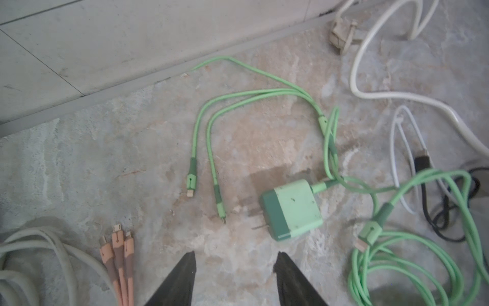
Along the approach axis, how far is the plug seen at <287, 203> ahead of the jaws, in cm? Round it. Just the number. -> 6
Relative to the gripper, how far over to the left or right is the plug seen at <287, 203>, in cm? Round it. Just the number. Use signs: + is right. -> 5
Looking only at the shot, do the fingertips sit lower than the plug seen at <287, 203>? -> yes
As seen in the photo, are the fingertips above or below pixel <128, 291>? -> above
